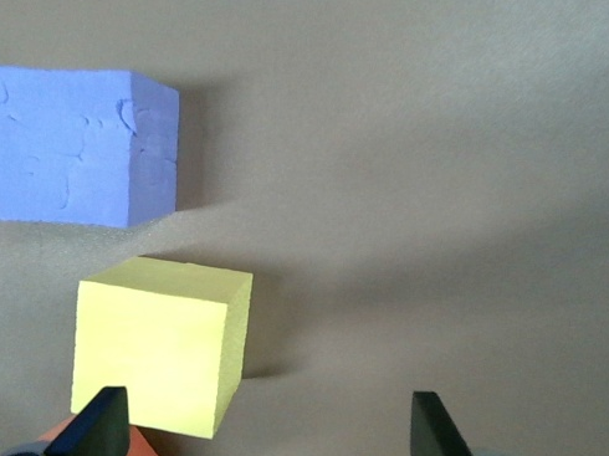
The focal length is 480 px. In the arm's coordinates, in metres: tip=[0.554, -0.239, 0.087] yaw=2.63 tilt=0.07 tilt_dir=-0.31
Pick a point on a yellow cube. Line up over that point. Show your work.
Yellow cube: pixel (160, 346)
Spot straight below the gripper: (293, 332)
Offset right in the picture: about -0.051 m
Offset up in the picture: about 0.013 m (measured parallel to the ground, though from here the point appears below the landing spot)
Picture right, in the arm's axes = (cos(yaw), sin(yaw)) = (cos(2.63), sin(2.63)) = (-0.872, 0.490)
Picture up, in the arm's axes = (-sin(yaw), cos(yaw)) = (-0.490, -0.872)
Move = offset right * picture right + offset up * picture up = -0.051 * (-0.872, 0.490) + 0.013 * (-0.490, -0.872) = (0.038, -0.036) m
Goal = tip + move = (0.554, -0.239) + (0.038, -0.036) = (0.592, -0.275) m
Length of the move = sqrt(0.038^2 + (-0.036)^2) = 0.052 m
Lined up to begin with (within 0.02 m)? 0.052 >= 0.02, so no
